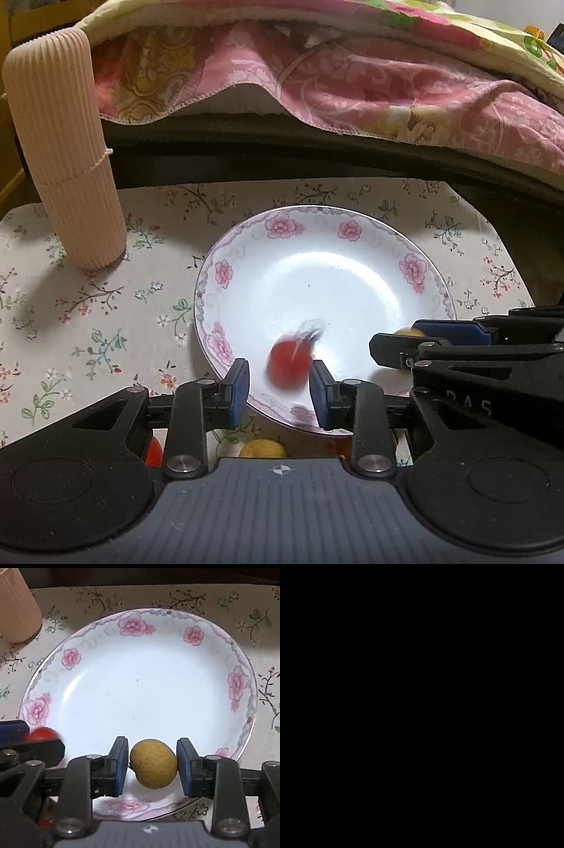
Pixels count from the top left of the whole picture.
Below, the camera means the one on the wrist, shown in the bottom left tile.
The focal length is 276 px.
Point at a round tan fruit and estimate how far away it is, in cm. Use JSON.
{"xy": [154, 763], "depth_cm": 12.5}
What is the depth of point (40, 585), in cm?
33.7
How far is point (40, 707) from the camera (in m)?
0.215
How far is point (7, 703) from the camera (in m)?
0.255
